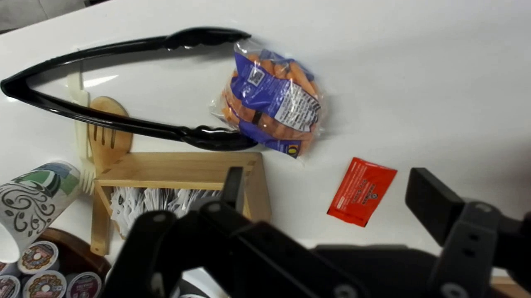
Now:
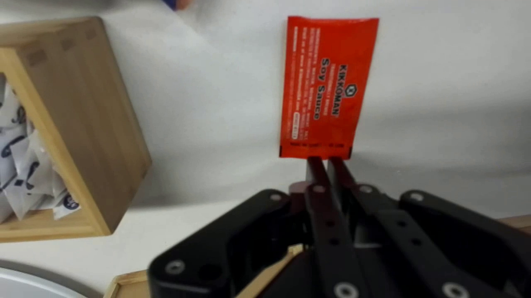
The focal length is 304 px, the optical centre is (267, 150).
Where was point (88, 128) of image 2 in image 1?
[255, 206]
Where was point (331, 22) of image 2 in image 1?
[369, 163]
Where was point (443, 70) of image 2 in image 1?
hidden
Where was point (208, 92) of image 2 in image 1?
[305, 185]
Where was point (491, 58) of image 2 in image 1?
[462, 185]
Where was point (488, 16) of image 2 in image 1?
[455, 166]
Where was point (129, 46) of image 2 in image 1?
[271, 164]
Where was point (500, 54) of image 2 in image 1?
[467, 184]
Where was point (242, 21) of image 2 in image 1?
[325, 159]
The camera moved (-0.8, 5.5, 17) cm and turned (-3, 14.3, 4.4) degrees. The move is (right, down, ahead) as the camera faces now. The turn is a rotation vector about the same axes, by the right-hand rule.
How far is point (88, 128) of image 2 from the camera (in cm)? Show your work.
Match in image 1: (255, 206)
Lens distortion: small
Without the rotation = (255, 206) rotated by (3, -14.3, -4.4) degrees = (181, 195)
Parallax in x = 181 - 88 = 93 px
Pixels from centre = 181 - 267 = -86 px
Depth = (focal length * move right - pixels from centre * move ahead) / parallax = (304 * (-0.8) - (-86) * 17) / 93 = (-243.2 - (-1462)) / 93 = 1218.8 / 93 = 13.1 cm
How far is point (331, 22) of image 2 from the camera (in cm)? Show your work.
Match in image 1: (369, 163)
Lens distortion: small
Without the rotation = (369, 163) rotated by (3, -14.3, -4.4) degrees = (290, 142)
Parallax in y = 142 - 22 = 120 px
Pixels from centre = 142 - 150 = -8 px
Depth = (focal length * move down - pixels from centre * move ahead) / parallax = (304 * 5.5 - (-8) * 17) / 120 = (1672 - (-136)) / 120 = 1808 / 120 = 15.1 cm
